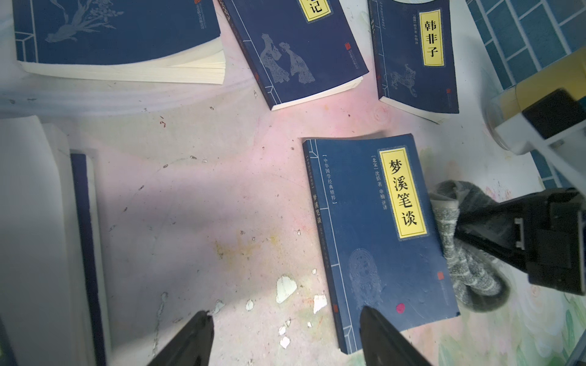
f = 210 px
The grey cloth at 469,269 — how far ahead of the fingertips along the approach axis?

About 3.8 in.

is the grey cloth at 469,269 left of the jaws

No.

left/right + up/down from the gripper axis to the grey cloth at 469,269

Right: 7.6 in, down: 2.9 in.

